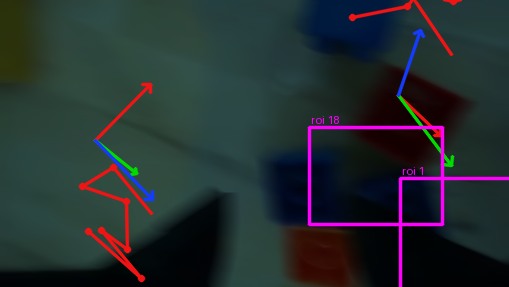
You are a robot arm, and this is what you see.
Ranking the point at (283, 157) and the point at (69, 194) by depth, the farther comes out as the point at (69, 194).
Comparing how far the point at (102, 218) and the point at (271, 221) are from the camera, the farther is the point at (102, 218).
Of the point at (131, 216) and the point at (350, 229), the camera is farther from the point at (131, 216).
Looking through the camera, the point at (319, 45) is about 5.0 inches away.
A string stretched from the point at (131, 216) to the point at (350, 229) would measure 6.2 inches.
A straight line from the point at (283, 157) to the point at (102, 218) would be 5.8 inches long.
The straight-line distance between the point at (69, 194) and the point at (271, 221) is 5.7 inches.
